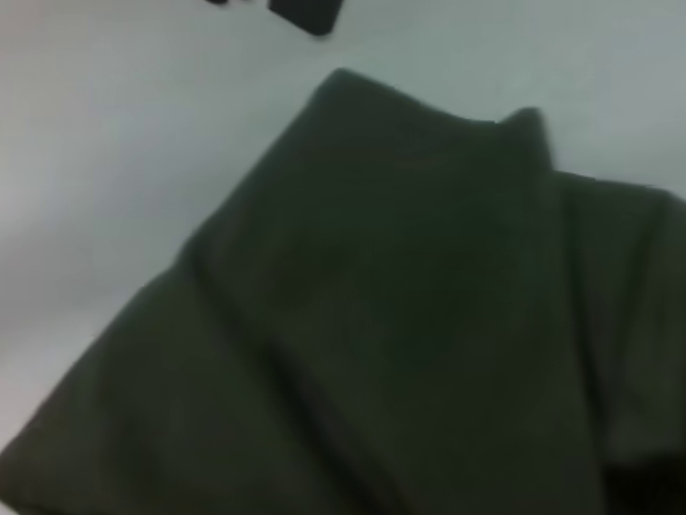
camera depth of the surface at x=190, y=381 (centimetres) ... 37.0
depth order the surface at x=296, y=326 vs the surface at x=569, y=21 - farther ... surface at x=569, y=21
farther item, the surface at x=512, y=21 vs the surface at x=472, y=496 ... surface at x=512, y=21
